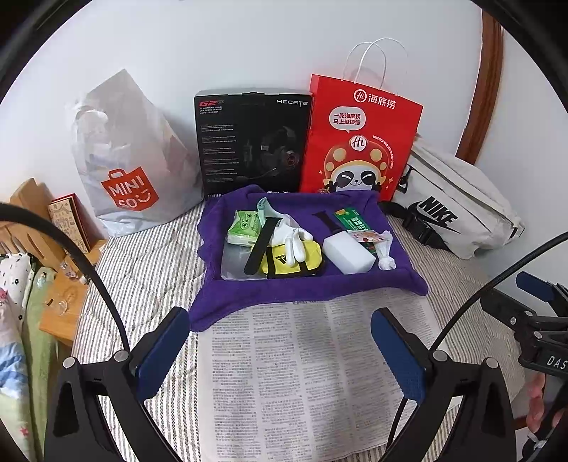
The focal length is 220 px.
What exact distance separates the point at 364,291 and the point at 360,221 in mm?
164

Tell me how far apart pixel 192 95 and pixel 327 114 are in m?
0.282

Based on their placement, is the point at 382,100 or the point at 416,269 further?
the point at 416,269

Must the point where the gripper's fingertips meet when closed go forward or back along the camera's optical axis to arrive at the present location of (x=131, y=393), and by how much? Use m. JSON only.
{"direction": "back", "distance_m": 0.085}

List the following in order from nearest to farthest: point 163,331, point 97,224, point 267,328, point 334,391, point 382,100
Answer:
1. point 163,331
2. point 334,391
3. point 267,328
4. point 382,100
5. point 97,224

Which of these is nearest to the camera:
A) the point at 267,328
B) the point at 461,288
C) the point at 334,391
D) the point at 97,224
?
the point at 334,391

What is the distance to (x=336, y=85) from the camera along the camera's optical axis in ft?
0.966

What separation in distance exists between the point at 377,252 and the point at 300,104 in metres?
0.298

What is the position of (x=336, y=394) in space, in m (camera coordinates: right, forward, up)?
(0.070, 0.224, -0.188)

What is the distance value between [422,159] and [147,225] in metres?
0.609

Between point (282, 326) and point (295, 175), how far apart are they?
302mm

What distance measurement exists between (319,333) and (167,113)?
519mm

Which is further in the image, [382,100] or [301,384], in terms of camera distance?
[382,100]

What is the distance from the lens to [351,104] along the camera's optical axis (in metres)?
0.321

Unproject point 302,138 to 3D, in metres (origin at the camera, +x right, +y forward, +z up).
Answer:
(0.041, 0.378, 0.206)

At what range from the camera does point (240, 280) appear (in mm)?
295

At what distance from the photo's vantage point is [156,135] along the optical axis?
0.909 ft

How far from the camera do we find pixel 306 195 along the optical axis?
0.442 m

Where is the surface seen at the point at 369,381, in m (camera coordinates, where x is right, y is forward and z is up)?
(0.120, 0.235, -0.180)

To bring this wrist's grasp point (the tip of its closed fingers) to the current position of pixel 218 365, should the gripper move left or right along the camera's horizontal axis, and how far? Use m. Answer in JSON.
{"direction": "left", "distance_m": 0.081}

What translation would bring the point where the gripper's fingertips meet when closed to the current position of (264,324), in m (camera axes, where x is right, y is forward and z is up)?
(-0.023, 0.160, -0.073)

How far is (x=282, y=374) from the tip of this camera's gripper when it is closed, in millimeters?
170

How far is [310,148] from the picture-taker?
39.0 cm

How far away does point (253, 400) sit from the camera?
21.6 cm

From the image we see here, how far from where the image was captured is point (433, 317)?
0.295m

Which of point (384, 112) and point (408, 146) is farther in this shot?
point (408, 146)

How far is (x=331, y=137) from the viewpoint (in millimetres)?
374
